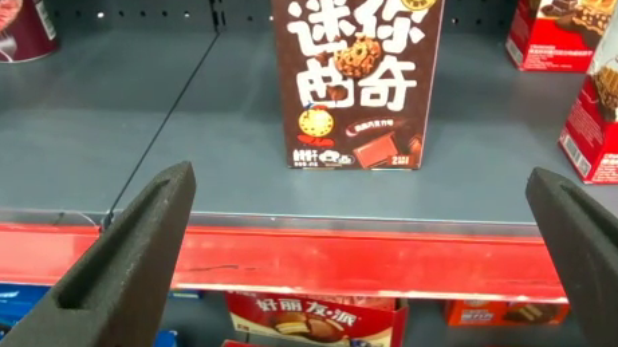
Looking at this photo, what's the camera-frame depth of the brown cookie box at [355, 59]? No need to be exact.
22 cm.
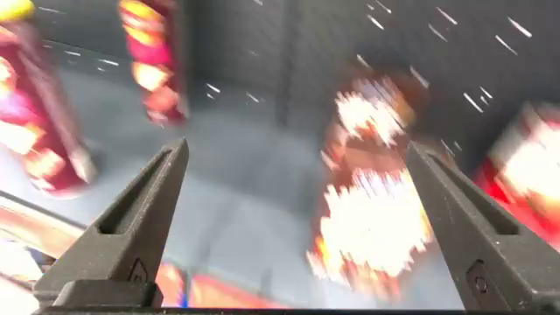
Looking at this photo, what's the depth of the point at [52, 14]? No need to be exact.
48 cm.
